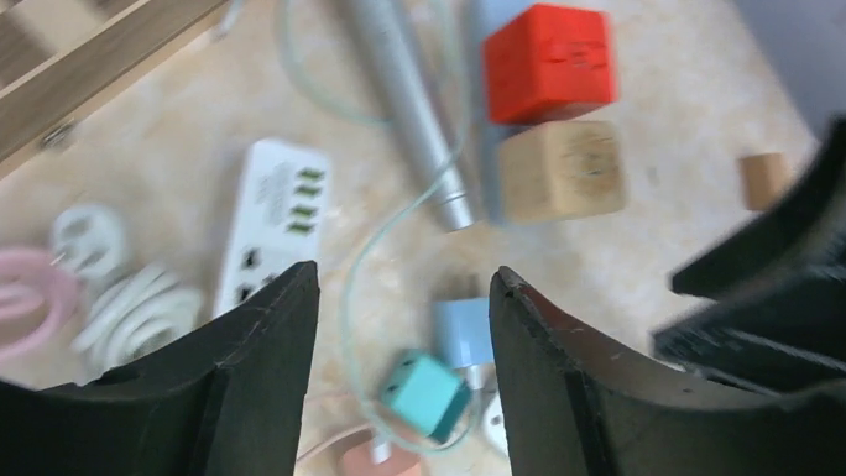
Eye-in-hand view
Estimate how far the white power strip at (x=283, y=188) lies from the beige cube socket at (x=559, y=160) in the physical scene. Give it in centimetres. 15.9cm
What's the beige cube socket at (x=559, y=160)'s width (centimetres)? 7.3cm
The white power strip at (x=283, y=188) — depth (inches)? 11.9in
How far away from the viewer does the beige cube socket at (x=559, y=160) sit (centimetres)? 30.9cm
